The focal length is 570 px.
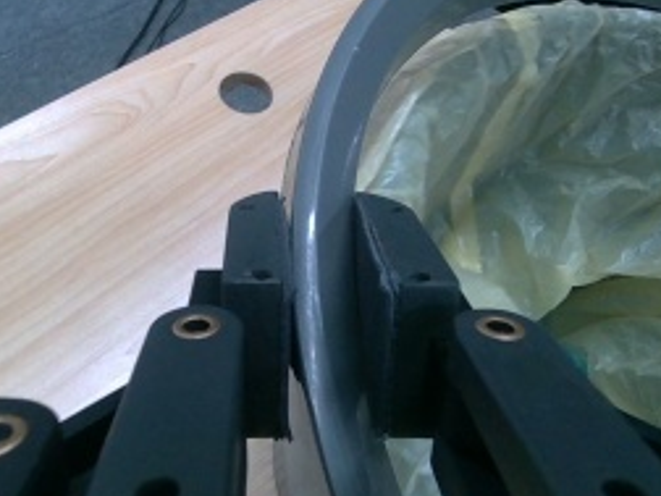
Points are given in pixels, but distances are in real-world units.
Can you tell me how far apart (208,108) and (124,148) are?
83 millimetres

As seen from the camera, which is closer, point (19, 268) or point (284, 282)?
point (284, 282)

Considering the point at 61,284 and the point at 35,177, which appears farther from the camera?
the point at 35,177

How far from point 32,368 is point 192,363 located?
346 mm

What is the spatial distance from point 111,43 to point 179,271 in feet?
3.63

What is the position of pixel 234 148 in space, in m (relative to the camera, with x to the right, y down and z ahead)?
(-0.082, -0.085, 0.481)

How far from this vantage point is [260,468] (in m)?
0.37

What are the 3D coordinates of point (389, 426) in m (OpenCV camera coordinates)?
(0.009, 0.027, 0.086)

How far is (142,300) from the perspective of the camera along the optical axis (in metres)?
0.40

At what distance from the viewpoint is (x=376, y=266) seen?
87mm

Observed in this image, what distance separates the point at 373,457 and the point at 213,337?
33 millimetres

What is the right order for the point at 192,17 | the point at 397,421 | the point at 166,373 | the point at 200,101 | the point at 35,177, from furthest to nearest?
the point at 192,17, the point at 200,101, the point at 35,177, the point at 397,421, the point at 166,373

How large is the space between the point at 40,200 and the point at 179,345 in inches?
15.74

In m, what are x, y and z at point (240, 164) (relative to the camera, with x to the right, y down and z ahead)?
(-0.077, -0.070, 0.475)

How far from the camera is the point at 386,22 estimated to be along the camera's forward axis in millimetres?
129

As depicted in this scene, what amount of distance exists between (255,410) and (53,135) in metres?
0.43

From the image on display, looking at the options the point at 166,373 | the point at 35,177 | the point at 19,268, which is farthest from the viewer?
the point at 35,177

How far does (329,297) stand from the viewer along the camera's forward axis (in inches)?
3.71

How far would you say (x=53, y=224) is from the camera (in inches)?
15.99

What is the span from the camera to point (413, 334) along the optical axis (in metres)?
0.08

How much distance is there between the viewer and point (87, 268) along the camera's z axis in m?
0.40

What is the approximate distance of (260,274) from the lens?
0.08m

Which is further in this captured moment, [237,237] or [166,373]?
[237,237]
